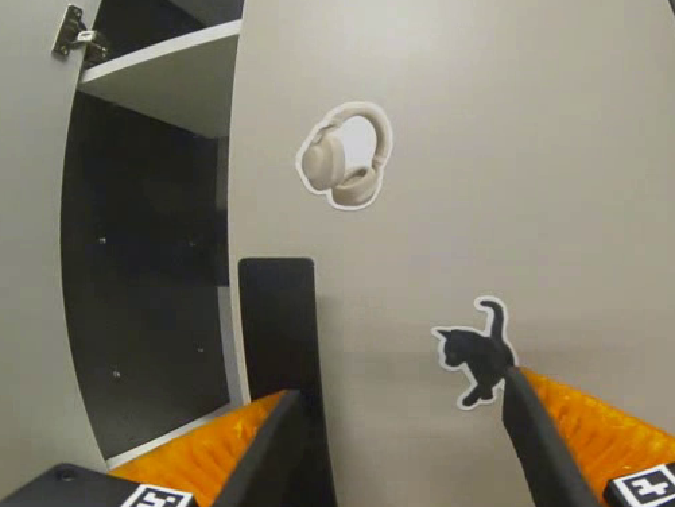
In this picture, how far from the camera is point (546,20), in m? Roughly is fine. 0.17 m
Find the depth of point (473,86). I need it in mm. 186 mm
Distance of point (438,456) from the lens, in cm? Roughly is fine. 19 cm
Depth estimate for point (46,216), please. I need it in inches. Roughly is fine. 13 in
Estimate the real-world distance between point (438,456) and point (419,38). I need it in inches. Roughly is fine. 10 in
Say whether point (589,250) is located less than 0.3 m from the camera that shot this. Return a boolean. True
